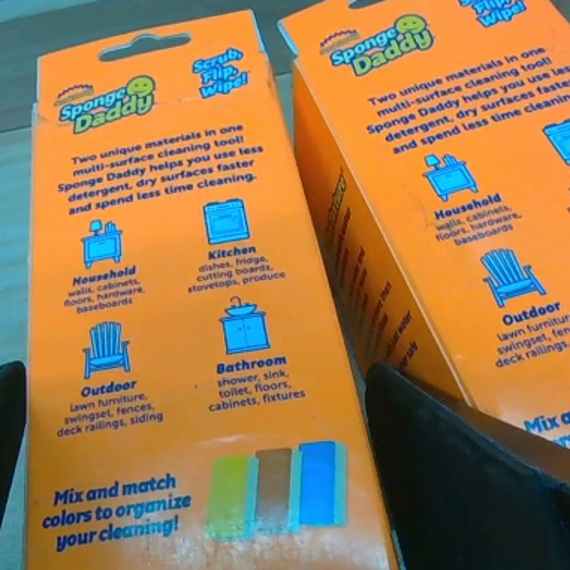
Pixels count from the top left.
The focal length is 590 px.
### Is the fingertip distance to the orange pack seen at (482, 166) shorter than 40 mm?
no

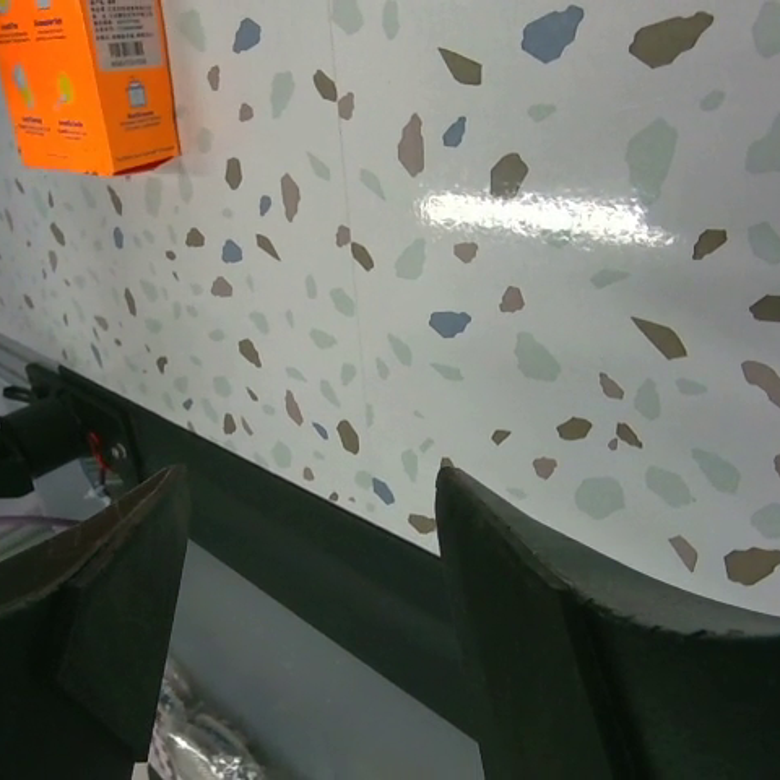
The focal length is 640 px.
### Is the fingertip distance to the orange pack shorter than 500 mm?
yes

